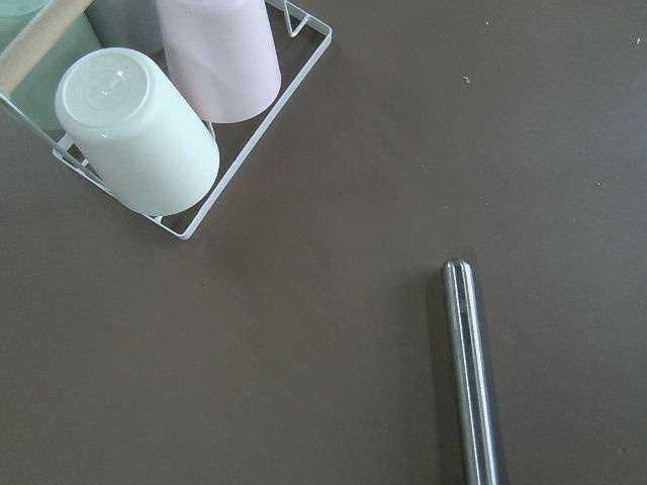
Which is nearer in depth, the point at (288, 450) or the point at (543, 84)?

point at (288, 450)

From the camera's point of view, how much farther is the point at (424, 20) than the point at (142, 338)? Measure in centimetres. Digits only.

6.9

Estimate depth: the point at (234, 177). Measure in centimetres. Digits only.

39.8

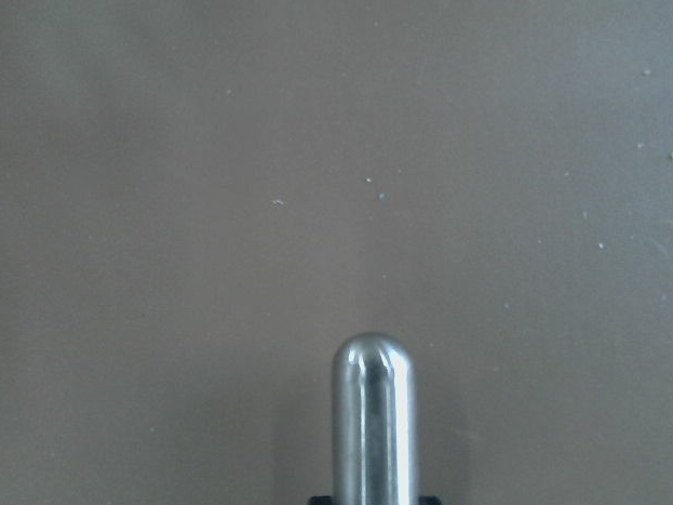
Estimate depth: the point at (296, 115). Measure in centimetres. Digits only.

17.4

